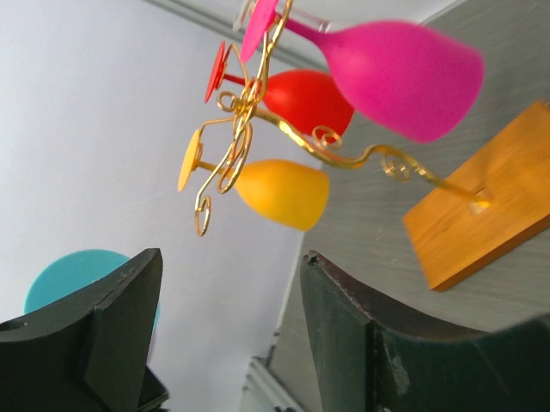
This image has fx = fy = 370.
jaw tips to the rack @ (x=246, y=130) forward along the gripper's axis (cm): 18.7
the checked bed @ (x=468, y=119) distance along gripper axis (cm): Not found.
